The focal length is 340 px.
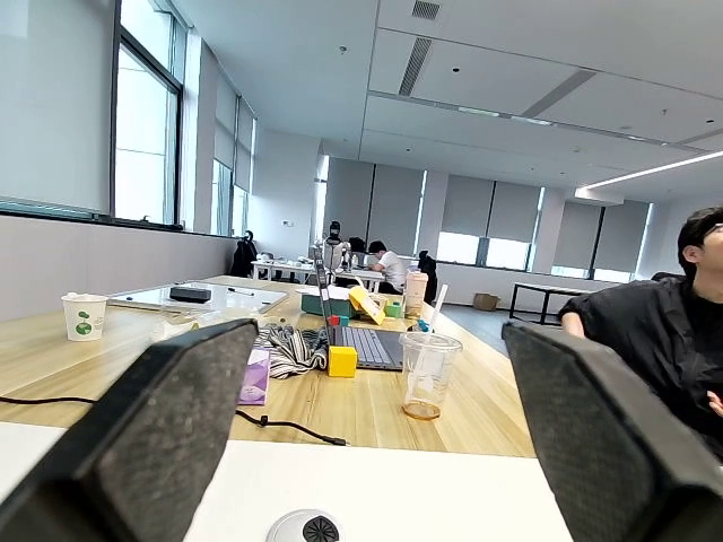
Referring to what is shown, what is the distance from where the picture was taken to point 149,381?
5.8 cm

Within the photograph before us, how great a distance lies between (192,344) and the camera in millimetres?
67

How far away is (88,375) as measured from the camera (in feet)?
1.74

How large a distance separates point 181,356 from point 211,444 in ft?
0.07

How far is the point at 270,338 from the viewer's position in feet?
2.31

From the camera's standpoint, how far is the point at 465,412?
1.821 ft

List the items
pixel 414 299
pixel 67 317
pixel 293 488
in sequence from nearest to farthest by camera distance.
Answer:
pixel 293 488 → pixel 67 317 → pixel 414 299

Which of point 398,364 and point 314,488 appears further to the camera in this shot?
point 398,364

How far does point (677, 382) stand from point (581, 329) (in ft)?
0.80

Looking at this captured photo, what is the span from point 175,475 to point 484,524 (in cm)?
32.7

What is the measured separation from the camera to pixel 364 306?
1128mm

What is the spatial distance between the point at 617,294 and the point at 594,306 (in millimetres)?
67

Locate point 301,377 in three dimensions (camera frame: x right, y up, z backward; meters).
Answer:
(-0.129, -0.146, -0.619)

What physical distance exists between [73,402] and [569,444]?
58.0cm

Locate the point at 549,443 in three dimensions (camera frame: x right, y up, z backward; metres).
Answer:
(0.038, -0.031, -0.074)

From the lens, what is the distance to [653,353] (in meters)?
0.89

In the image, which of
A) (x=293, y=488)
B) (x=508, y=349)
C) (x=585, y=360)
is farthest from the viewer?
(x=293, y=488)

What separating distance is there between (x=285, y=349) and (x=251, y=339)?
0.60 m

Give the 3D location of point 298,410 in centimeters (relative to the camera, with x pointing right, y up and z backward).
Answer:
(-10.7, -16.6, -50.1)

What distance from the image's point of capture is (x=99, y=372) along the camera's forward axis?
543 millimetres

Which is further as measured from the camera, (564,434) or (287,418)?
(287,418)

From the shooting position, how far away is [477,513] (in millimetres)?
319
